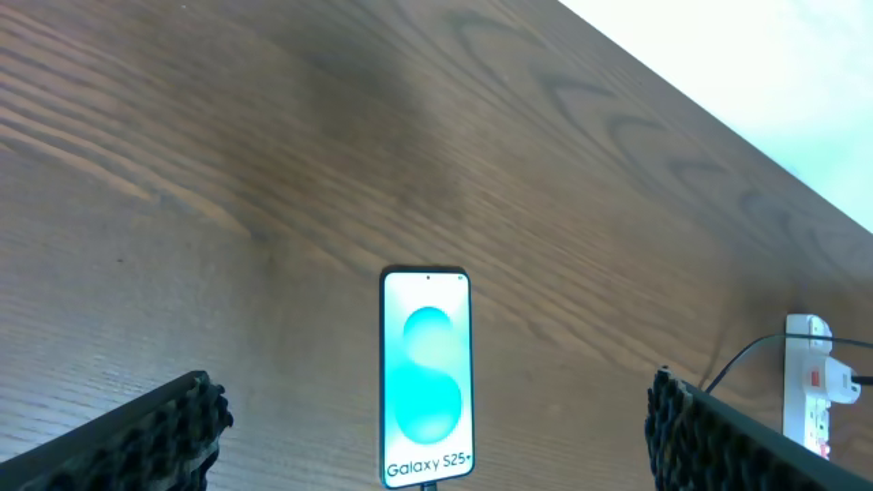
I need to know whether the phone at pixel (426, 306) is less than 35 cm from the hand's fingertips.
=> yes
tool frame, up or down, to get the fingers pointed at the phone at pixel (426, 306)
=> down
